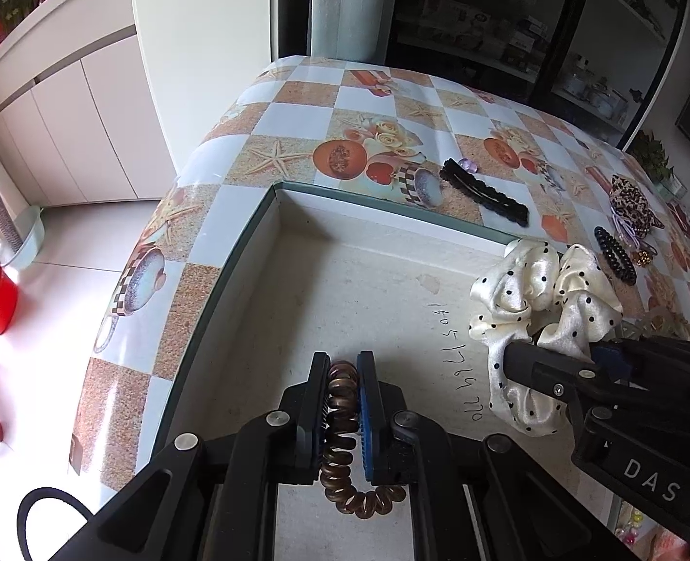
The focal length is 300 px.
Which one is closer up, the point at [397, 406] or the point at [553, 435]?
a: the point at [553, 435] b: the point at [397, 406]
b
Please report the distance between the lens and the point at [337, 76].
a: 16.6 centimetres b: 8.8 centimetres c: 31.4 centimetres d: 4.7 centimetres
c
Where along the depth axis is the point at [397, 152], counting from the camera?
a: 2.4 centimetres b: 22.8 centimetres c: 5.0 centimetres d: 10.7 centimetres
b
Depth-wise, the point at [271, 361] or the point at [450, 128]: which comes first?
a: the point at [450, 128] b: the point at [271, 361]
b
What's the depth of the point at [227, 375] in this frame?
a: 12.1 centimetres b: 5.7 centimetres c: 1.3 centimetres d: 2.7 centimetres
a
Distance between the point at [227, 375] and the point at [271, 361] please
[centimeters]
2.1 centimetres
